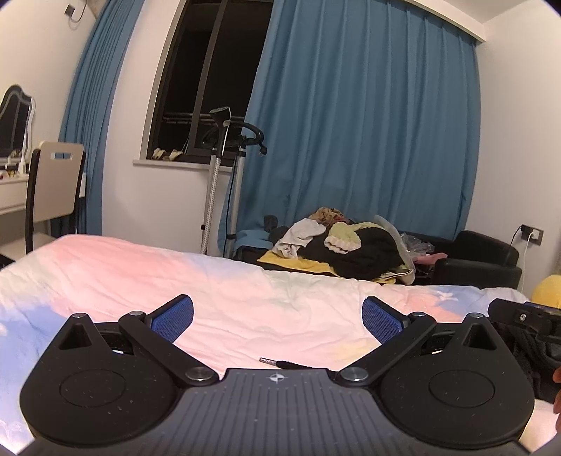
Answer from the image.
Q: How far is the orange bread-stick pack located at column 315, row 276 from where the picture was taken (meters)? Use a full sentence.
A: This photo doesn't show any orange bread-stick pack.
Q: Depth reading at the point at column 229, row 145 (meters)? Use a full sentence.
A: The range from the camera to the point at column 229, row 145 is 1.23m.
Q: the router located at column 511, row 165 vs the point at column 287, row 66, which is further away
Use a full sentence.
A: I can't answer that: there isn't a router in the photo.
Q: Distance from the point at column 394, row 215 to the bed located at column 245, row 298 (meters)? Use a full sentence.
A: The bed located at column 245, row 298 and the point at column 394, row 215 are 1.42m apart.
